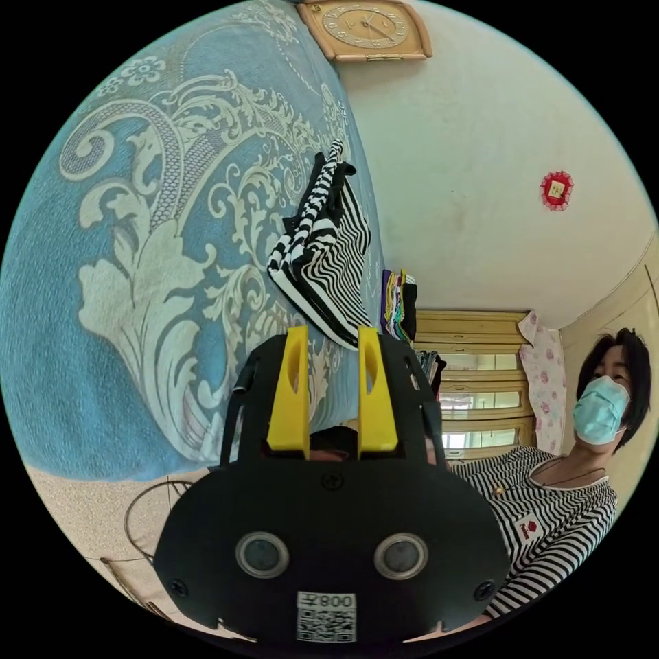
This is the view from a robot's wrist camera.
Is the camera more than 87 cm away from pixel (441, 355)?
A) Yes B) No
A)
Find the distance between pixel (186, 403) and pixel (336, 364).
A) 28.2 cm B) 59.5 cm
A)
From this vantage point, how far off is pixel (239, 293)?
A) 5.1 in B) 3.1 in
A)
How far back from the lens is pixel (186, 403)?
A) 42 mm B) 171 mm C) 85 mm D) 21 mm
C)
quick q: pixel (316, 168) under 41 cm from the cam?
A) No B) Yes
B)
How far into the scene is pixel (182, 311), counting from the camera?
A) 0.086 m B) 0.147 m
A)
